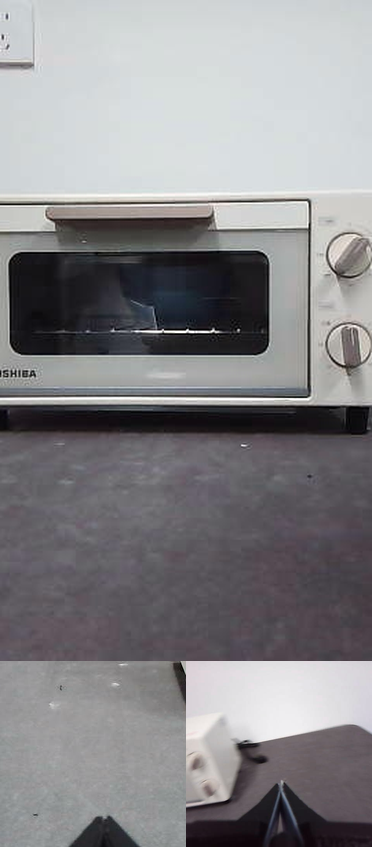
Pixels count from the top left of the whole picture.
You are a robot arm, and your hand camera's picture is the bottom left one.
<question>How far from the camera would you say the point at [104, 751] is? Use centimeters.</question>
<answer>35.6 centimeters</answer>
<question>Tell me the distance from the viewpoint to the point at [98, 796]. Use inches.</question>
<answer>11.8 inches</answer>
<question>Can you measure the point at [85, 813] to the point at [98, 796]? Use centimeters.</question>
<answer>2.4 centimeters</answer>
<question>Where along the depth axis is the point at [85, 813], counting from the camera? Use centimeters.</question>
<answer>28.2 centimeters</answer>
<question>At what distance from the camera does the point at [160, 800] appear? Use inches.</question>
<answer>11.6 inches</answer>
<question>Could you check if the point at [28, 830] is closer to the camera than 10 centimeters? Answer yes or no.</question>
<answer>no</answer>
